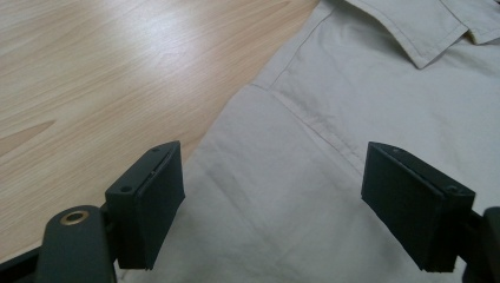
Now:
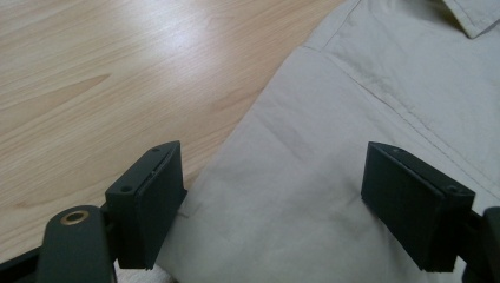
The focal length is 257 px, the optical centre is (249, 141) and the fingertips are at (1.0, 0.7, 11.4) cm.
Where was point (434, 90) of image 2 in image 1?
[380, 127]
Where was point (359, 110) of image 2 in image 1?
[302, 152]
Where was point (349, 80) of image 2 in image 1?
[295, 120]
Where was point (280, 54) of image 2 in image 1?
[228, 93]
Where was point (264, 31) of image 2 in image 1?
[215, 67]
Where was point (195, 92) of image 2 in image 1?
[139, 139]
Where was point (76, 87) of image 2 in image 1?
[18, 136]
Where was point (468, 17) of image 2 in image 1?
[415, 48]
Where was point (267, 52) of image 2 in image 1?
[215, 91]
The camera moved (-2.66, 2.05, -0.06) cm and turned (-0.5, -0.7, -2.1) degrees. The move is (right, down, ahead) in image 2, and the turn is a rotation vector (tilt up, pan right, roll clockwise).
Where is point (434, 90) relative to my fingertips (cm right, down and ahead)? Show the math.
In image 1: (380, 127)
Lens distortion: small
Without the rotation = (380, 127) rotated by (0.5, 0.7, 2.1) degrees = (385, 130)
Parallax in x = 385 - 434 = -49 px
Pixels from centre = 385 - 249 = 136 px
Depth = (focal length · move right - pixels from centre · move ahead) / parallax = (257 · (-2.66) - 136 · (-0.06)) / (-49) = (-683.62 - (-8.16)) / (-49) = -675.46 / (-49) = 13.8 cm
Right of the camera = (x - centre x) · depth / focal length = (434 - 249) · 13.8 / 257 = 9.9 cm
Down from the camera = (y - centre y) · depth / focal length = (90 - 141) · 13.8 / 257 = -2.7 cm
Offset = (right, down, depth) - fingertips = (9.9, -2.7, 13.8) - (1.0, 0.7, 11.4) = (8.9, -3.4, 2.4) cm
Between the fingers? no
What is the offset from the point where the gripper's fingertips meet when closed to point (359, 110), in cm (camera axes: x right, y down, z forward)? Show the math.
In image 1: (302, 152)
Lens distortion: small
Without the rotation = (302, 152) rotated by (0.5, 0.7, 2.1) degrees = (305, 152)
Parallax in x = 305 - 359 = -54 px
Pixels from centre = 305 - 249 = 56 px
Depth = (focal length · move right - pixels from centre · move ahead) / parallax = (257 · (-2.66) - 56 · (-0.06)) / (-54) = (-683.62 - (-3.36)) / (-54) = -680.26 / (-54) = 12.6 cm
Right of the camera = (x - centre x) · depth / focal length = (359 - 249) · 12.6 / 257 = 5.4 cm
Down from the camera = (y - centre y) · depth / focal length = (110 - 141) · 12.6 / 257 = -1.5 cm
Offset = (right, down, depth) - fingertips = (5.4, -1.5, 12.6) - (1.0, 0.7, 11.4) = (4.4, -2.2, 1.2) cm
Between the fingers? no
